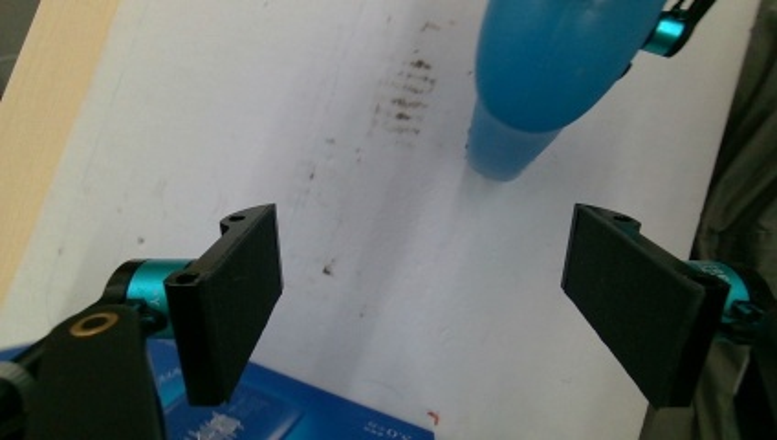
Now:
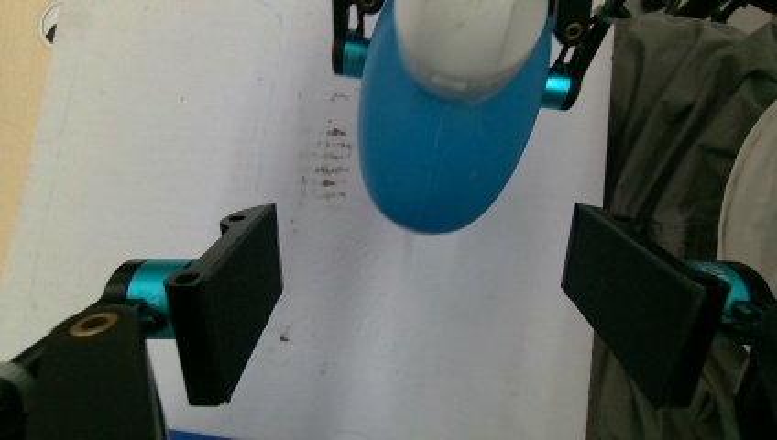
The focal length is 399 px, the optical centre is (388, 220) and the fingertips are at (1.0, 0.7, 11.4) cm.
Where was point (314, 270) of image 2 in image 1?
[371, 206]
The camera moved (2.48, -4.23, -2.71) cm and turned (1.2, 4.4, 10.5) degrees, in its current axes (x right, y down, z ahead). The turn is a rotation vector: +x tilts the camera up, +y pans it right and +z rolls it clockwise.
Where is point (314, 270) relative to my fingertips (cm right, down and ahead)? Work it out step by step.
Same point in image 1: (371, 206)
Lens distortion: small
Corrected for the turn = (371, 206) rotated by (-1.2, -4.4, -10.5) degrees = (339, 220)
Shift in y = 220 - 270 = -50 px
Pixels from centre = 220 - 220 = 0 px
Depth = (focal length * move down - pixels from centre * move ahead) / shift = (399 * (-4.23) - 0 * (-2.71)) / (-50) = (-1687.77 - 0) / (-50) = -1687.77 / (-50) = 33.8 cm
Right of the camera = (x - centre x) * depth / focal length = (314 - 388) * 33.8 / 399 = -6.3 cm
Down from the camera = (y - centre y) * depth / focal length = (270 - 220) * 33.8 / 399 = 4.2 cm
Offset = (right, down, depth) - fingertips = (-6.3, 4.2, 33.8) - (1.0, 0.7, 11.4) = (-7.3, 3.5, 22.4) cm
Between the fingers? no
